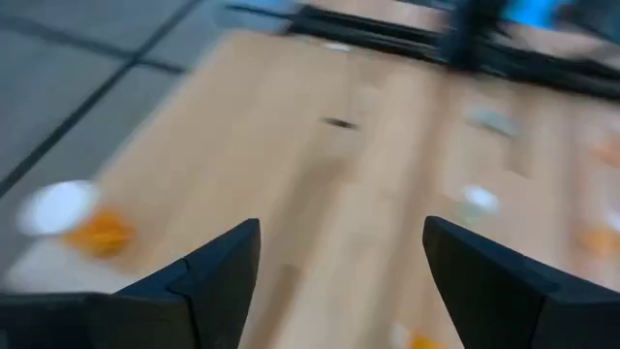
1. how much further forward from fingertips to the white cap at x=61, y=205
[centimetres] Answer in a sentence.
In the pointing direction, the distance still to close between the jaws and the white cap at x=61, y=205 is 12 centimeters.
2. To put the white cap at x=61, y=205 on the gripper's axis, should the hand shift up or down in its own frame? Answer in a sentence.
In the end effector's frame, the vertical direction toward the white cap at x=61, y=205 is down.
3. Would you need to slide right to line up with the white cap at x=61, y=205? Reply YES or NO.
NO.
